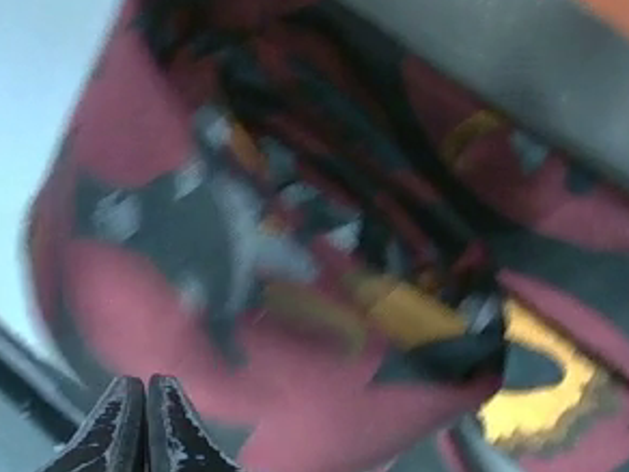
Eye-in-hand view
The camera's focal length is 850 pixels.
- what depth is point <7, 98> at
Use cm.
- 25.0 cm
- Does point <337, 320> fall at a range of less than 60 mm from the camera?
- No
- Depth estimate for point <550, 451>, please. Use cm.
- 20.2 cm
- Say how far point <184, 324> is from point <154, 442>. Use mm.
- 45 mm
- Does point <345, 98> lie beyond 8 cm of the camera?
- Yes
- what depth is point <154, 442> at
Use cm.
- 10.9 cm
